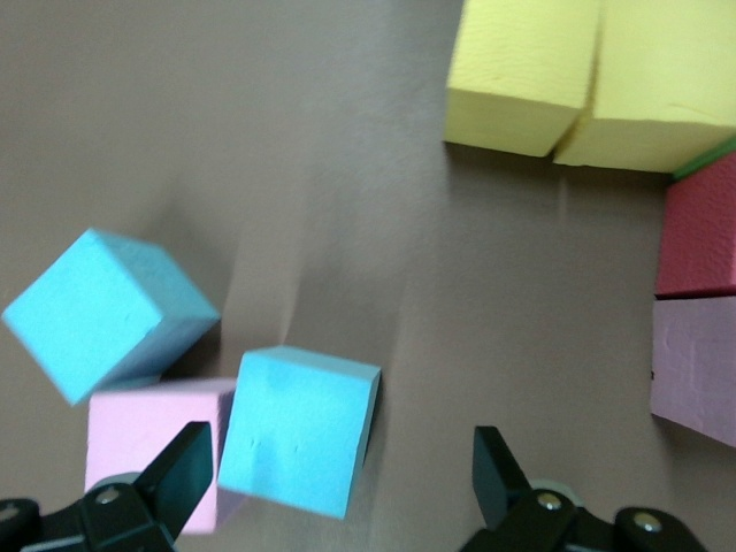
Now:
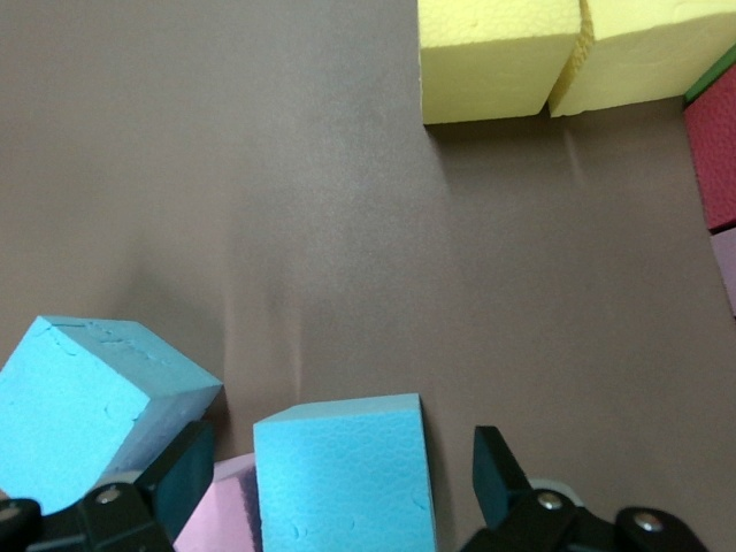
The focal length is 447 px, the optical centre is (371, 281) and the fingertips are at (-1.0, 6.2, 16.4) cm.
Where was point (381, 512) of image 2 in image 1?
[320, 447]
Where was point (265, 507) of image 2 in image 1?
[234, 418]
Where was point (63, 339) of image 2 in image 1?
[103, 255]
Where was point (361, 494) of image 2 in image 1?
[310, 430]
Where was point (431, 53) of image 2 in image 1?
[456, 92]
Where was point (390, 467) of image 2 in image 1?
[338, 417]
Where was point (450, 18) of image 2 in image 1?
[478, 67]
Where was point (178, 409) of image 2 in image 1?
[181, 331]
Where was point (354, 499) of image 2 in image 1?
[303, 432]
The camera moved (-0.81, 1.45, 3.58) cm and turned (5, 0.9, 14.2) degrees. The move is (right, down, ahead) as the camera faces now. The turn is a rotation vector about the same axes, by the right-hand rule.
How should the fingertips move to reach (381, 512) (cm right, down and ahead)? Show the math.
In image 1: (320, 447)
Lens distortion: small
Corrected for the turn = (320, 447) rotated by (-5, -0.9, -14.2) degrees = (360, 502)
Disparity in x = 360 - 381 = -21 px
Pixels from centre = 360 - 371 = -11 px
Depth = (focal length * move right - pixels from centre * move ahead) / disparity = (447 * (-0.81) - (-11) * 3.58) / (-21) = (-362.07 - (-39.38)) / (-21) = -322.69 / (-21) = 15.4 cm
Right of the camera = (x - centre x) * depth / focal length = (381 - 371) * 15.4 / 447 = 0.3 cm
Down from the camera = (y - centre y) * depth / focal length = (512 - 281) * 15.4 / 447 = 8.0 cm
Offset = (right, down, depth) - fingertips = (0.3, 8.0, 15.4) - (-1.0, 6.2, 16.4) = (1.3, 1.8, -1.0) cm
Would closing now pinch that exact spot? maybe
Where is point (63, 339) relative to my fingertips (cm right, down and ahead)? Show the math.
In image 1: (103, 255)
Lens distortion: small
Corrected for the turn = (103, 255) rotated by (-5, -0.9, -14.2) degrees = (99, 362)
Disparity in x = 99 - 63 = 36 px
Pixels from centre = 99 - 371 = -272 px
Depth = (focal length * move right - pixels from centre * move ahead) / disparity = (447 * (-0.81) - (-272) * 3.58) / 36 = (-362.07 - (-973.76)) / 36 = 611.69 / 36 = 17.0 cm
Right of the camera = (x - centre x) * depth / focal length = (63 - 371) * 17.0 / 447 = -11.7 cm
Down from the camera = (y - centre y) * depth / focal length = (339 - 281) * 17.0 / 447 = 2.2 cm
Offset = (right, down, depth) - fingertips = (-11.7, 2.2, 17.0) - (-1.0, 6.2, 16.4) = (-10.7, -4.0, 0.6) cm
Would closing now pinch that exact spot? no
